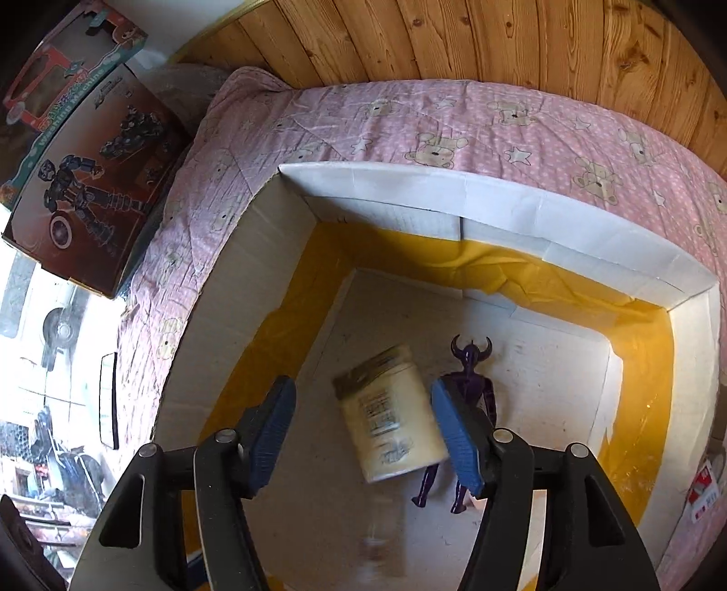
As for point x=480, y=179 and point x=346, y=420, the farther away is point x=346, y=420.
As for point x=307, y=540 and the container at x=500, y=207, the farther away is point x=307, y=540.
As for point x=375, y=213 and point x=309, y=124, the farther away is point x=309, y=124.
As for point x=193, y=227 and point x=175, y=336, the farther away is point x=193, y=227.
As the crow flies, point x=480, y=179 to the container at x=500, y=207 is 1.3 centimeters.
